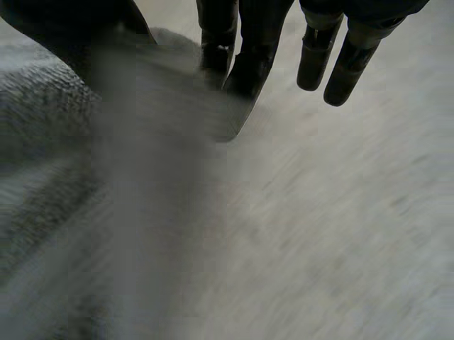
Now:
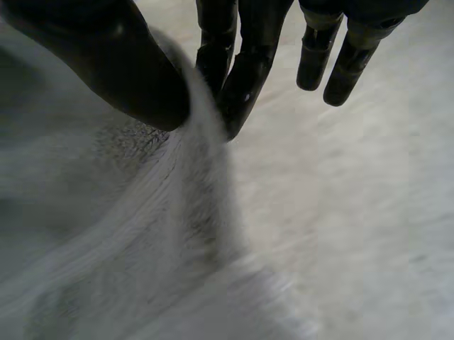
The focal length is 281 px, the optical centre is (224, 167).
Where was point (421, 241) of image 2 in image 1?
[404, 182]
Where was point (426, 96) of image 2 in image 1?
[397, 41]
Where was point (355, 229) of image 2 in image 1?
[338, 180]
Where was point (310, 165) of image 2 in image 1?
[288, 126]
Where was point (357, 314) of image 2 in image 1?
[349, 258]
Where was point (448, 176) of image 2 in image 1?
[426, 116]
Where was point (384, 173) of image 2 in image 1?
[362, 123]
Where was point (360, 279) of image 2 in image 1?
[348, 226]
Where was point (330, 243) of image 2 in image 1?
[316, 196]
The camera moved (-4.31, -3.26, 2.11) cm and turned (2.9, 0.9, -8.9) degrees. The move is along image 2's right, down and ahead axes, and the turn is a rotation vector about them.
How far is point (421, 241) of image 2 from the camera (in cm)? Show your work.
Same point in image 1: (404, 182)
Lens distortion: small
Without the rotation = (404, 182) rotated by (-2.9, -0.9, 8.9) degrees = (393, 223)
Parallax in x = 393 - 421 = -28 px
Pixels from centre = 393 - 224 = 169 px
Depth = (focal length * move right - pixels from centre * move ahead) / parallax = (281 * (-4.31) - 169 * 2.11) / (-28) = (-1211.11 - 356.59) / (-28) = -1567.7 / (-28) = 56.0 cm
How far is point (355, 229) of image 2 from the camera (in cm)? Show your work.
Same point in image 1: (338, 180)
Lens distortion: small
Without the rotation = (338, 180) rotated by (-2.9, -0.9, 8.9) degrees = (329, 211)
Parallax in x = 329 - 355 = -26 px
Pixels from centre = 329 - 224 = 105 px
Depth = (focal length * move right - pixels from centre * move ahead) / parallax = (281 * (-4.31) - 105 * 2.11) / (-26) = (-1211.11 - 221.55) / (-26) = -1432.66 / (-26) = 55.1 cm
